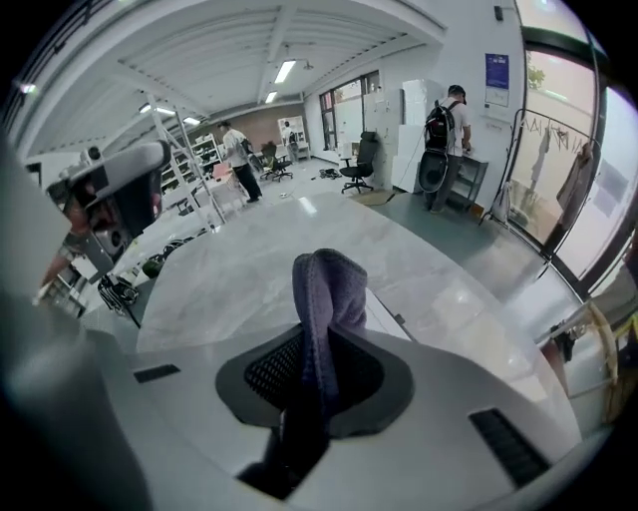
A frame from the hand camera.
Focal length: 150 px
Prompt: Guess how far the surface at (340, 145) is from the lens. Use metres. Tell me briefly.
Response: The z-distance from the camera to the surface at (340, 145) is 3.338 metres.

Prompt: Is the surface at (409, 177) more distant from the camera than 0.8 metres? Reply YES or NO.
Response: YES.

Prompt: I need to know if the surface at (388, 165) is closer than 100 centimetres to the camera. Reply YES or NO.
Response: NO.

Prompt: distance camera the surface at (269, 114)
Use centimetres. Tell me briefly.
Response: The z-distance from the camera to the surface at (269, 114) is 397.7 centimetres.

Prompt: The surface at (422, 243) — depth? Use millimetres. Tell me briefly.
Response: The surface at (422, 243) is at a depth of 297 millimetres.

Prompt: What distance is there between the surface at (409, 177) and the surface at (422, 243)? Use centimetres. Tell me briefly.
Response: Measured point to point, the surface at (409, 177) and the surface at (422, 243) are 220.1 centimetres apart.

